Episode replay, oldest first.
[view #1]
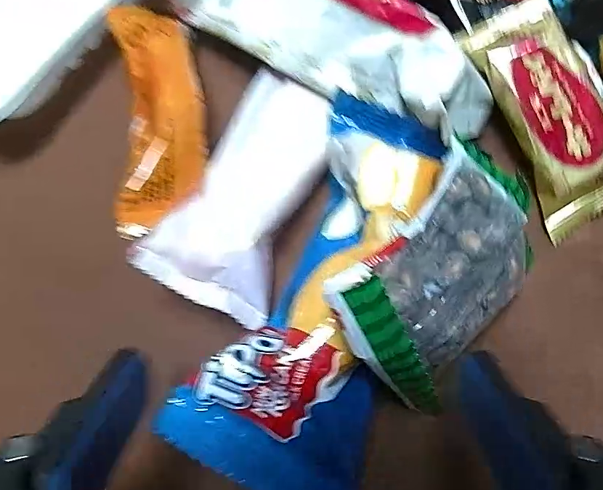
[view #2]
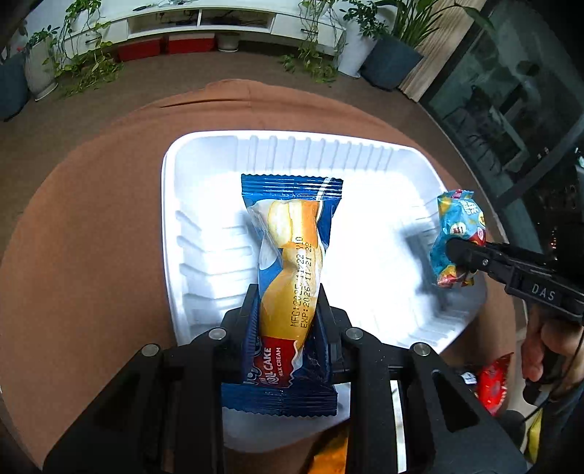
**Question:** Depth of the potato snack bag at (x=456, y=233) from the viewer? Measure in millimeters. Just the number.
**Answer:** 146

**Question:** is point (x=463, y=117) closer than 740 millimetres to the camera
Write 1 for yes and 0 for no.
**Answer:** 0

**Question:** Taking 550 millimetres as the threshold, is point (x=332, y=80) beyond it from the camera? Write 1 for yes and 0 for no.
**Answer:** 1

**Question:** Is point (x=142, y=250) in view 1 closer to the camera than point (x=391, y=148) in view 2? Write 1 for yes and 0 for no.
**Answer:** 1

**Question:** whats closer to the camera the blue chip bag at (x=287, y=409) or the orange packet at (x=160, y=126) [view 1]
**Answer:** blue chip bag

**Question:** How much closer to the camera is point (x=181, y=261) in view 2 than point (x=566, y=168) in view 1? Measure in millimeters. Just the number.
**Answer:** 41

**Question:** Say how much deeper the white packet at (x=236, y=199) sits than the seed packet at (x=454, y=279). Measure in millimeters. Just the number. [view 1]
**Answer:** 31

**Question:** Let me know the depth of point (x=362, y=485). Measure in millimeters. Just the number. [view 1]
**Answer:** 137

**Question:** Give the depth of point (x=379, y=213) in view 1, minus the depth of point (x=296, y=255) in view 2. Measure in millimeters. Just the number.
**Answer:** 28

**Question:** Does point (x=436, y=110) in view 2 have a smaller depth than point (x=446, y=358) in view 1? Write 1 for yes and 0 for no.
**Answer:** 0

